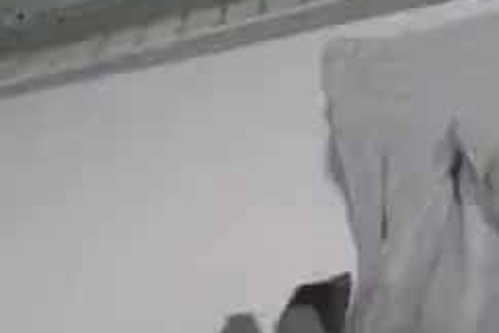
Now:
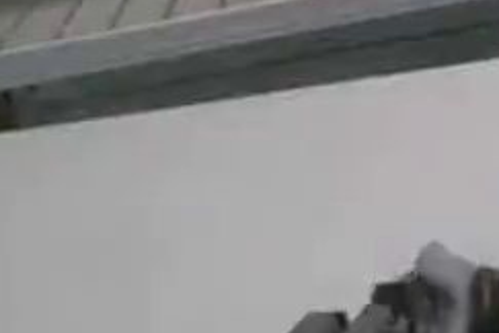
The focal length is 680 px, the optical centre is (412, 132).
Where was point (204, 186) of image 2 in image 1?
[220, 77]
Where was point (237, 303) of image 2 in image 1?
[243, 110]
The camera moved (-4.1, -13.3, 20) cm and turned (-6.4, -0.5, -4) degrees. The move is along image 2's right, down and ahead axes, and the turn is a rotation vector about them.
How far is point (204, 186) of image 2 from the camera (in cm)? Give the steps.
Match in image 1: (220, 77)
Lens distortion: small
Without the rotation = (220, 77) rotated by (6.4, 0.5, 4) degrees = (230, -14)
Shift in y = -14 - 186 = -200 px
Pixels from centre = -14 - 132 = -146 px
Depth = (focal length * move down - pixels from centre * move ahead) / shift = (680 * (-13.3) - (-146) * 20) / (-200) = (-9044 - (-2920)) / (-200) = -6124 / (-200) = 30.6 cm
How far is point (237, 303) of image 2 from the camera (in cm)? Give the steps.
Match in image 1: (243, 110)
Lens distortion: small
Without the rotation = (243, 110) rotated by (6.4, 0.5, 4) degrees = (252, 22)
Shift in y = 22 - 303 = -281 px
Pixels from centre = 22 - 132 = -110 px
Depth = (focal length * move down - pixels from centre * move ahead) / shift = (680 * (-13.3) - (-110) * 20) / (-281) = (-9044 - (-2200)) / (-281) = -6844 / (-281) = 24.4 cm
